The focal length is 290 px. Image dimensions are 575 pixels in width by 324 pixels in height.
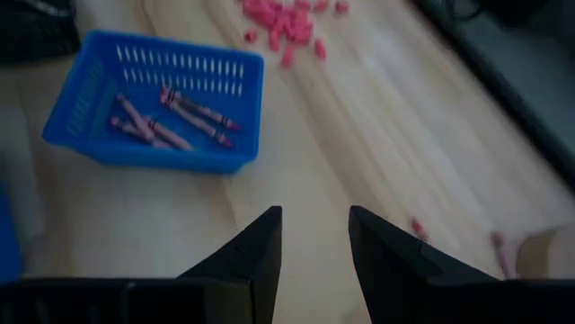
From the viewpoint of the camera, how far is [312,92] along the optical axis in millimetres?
345

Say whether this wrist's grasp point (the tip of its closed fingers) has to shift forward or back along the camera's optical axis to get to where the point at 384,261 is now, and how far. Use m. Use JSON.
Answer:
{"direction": "back", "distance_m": 0.035}

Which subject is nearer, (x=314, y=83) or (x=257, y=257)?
(x=257, y=257)

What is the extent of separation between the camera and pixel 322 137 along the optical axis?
1.050 feet

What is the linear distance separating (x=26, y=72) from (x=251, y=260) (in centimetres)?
35.0

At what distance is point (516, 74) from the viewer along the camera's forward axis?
6.041 feet

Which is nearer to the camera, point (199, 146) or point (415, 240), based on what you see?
point (415, 240)

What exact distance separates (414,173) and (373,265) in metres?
0.268

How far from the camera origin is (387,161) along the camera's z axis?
323 millimetres

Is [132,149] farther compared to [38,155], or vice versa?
[38,155]

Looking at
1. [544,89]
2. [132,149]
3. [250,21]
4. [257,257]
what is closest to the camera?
[257,257]

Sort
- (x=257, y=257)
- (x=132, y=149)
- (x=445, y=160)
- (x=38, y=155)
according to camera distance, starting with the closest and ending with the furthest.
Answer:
1. (x=257, y=257)
2. (x=132, y=149)
3. (x=38, y=155)
4. (x=445, y=160)

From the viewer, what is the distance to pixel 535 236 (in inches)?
12.11

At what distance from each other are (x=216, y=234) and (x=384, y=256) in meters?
0.202

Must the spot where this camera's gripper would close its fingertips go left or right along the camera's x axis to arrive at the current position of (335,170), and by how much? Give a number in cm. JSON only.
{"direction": "right", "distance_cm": 3.7}

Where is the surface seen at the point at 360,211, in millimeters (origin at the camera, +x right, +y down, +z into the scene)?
(23, 16, 96)

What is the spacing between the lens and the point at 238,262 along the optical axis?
63mm

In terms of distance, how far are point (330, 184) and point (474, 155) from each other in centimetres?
19.5

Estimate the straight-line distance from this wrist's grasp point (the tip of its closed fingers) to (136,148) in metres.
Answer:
0.165

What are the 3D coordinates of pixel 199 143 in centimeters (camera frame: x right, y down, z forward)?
(-8.8, -1.9, 28.3)

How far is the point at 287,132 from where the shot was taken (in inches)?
12.32

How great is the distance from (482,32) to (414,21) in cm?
199.8

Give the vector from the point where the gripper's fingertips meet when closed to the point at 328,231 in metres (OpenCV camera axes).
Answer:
(0.025, 0.045, 0.166)

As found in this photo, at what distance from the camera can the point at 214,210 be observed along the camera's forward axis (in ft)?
0.861

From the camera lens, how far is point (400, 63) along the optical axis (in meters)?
0.398

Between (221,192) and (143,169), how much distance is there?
73 mm

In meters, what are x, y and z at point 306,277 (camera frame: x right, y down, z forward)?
(0.014, 0.099, 0.253)
